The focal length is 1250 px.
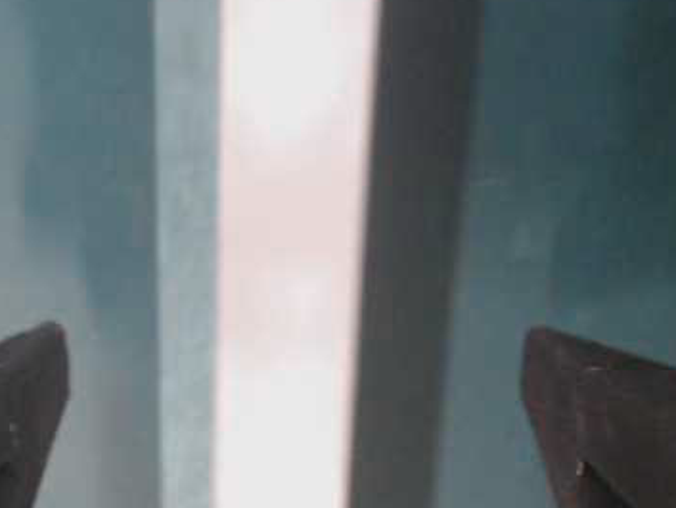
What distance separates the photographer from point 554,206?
0.170 metres

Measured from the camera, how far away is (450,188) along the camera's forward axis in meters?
0.169

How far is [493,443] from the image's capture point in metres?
0.183

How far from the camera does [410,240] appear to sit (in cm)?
17.1

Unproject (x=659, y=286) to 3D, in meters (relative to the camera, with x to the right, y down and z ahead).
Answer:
(0.045, 0.005, 0.175)

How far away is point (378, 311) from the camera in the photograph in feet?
0.577

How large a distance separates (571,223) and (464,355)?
0.024 m

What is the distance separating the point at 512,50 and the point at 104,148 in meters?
0.055

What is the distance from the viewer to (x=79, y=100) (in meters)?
0.164

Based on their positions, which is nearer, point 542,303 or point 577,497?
point 577,497

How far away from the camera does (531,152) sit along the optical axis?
0.550ft

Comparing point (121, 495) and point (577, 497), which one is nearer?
point (577, 497)

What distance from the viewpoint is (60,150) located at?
0.546 ft

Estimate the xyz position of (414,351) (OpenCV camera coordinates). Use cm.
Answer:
(1.1, 1.4, 17.8)

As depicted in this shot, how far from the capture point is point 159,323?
0.179 meters

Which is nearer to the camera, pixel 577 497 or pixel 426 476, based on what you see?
pixel 577 497

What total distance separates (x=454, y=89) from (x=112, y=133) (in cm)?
4.6

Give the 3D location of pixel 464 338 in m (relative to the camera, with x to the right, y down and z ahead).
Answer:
(0.018, 0.012, 0.177)

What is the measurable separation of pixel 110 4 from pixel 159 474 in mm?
70

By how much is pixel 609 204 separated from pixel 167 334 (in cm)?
6.6
